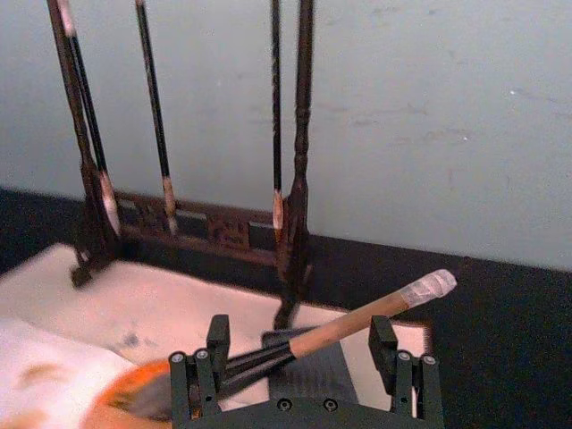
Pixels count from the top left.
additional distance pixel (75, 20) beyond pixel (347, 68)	9.3 centimetres.
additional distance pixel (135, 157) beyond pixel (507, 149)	18.2 centimetres.
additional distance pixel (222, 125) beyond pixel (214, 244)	12.0 centimetres.
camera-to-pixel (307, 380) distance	24.4 centimetres.
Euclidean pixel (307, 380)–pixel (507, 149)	34.4 centimetres.
